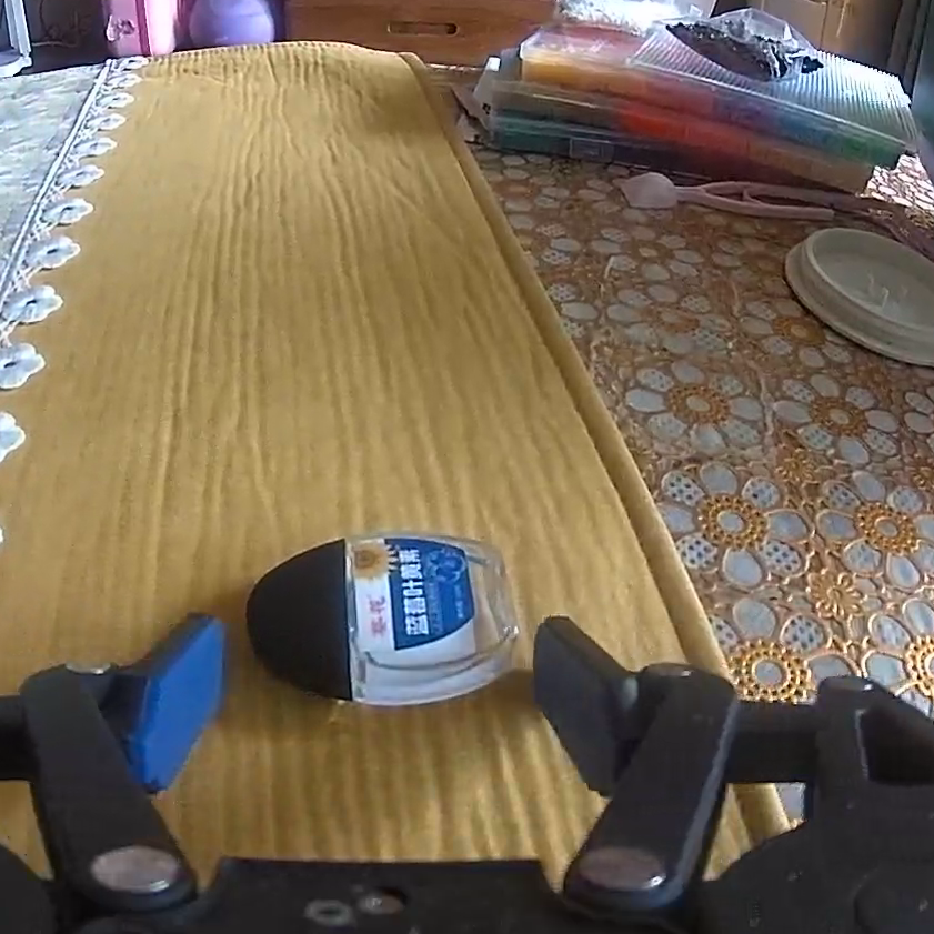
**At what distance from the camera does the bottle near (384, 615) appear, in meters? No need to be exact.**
approximately 0.16 m

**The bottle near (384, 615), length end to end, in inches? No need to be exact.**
approximately 2 in

